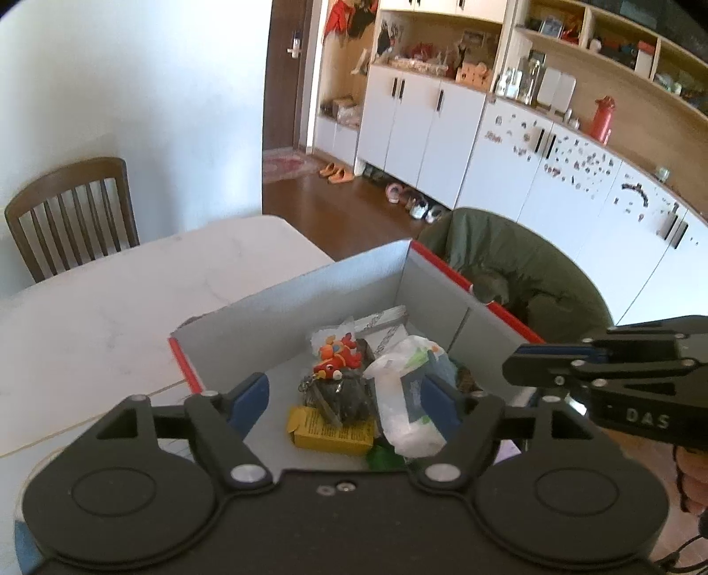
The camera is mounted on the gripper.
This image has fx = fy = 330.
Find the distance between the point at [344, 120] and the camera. approximately 2.45 metres
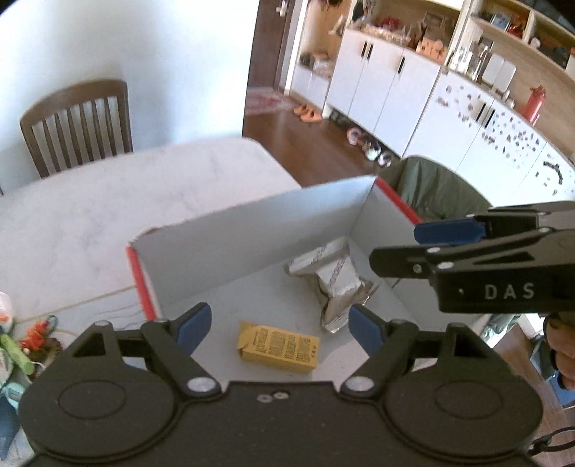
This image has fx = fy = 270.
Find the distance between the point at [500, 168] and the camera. approximately 1.15 metres
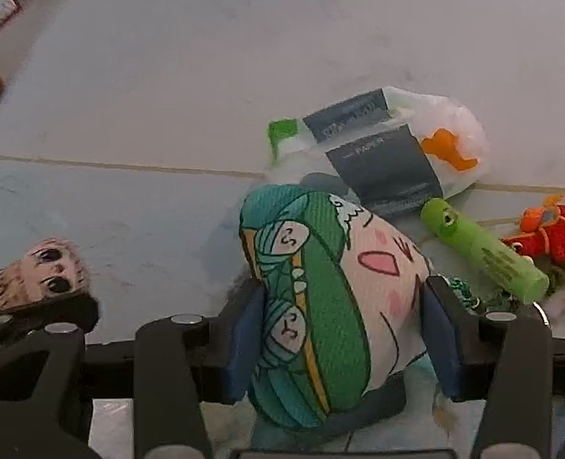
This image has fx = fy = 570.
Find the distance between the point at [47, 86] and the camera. approximately 0.56 metres
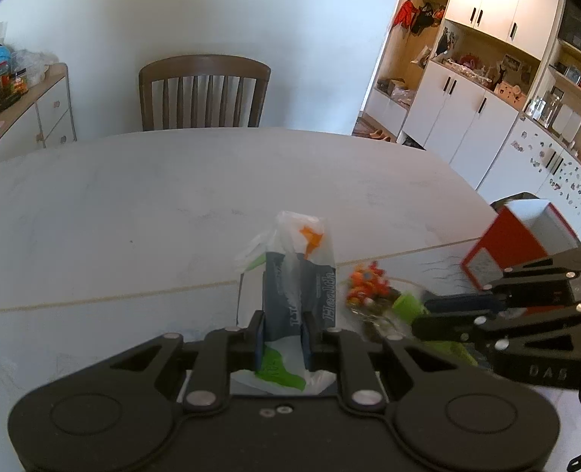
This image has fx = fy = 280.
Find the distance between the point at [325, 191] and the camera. approximately 0.37 metres
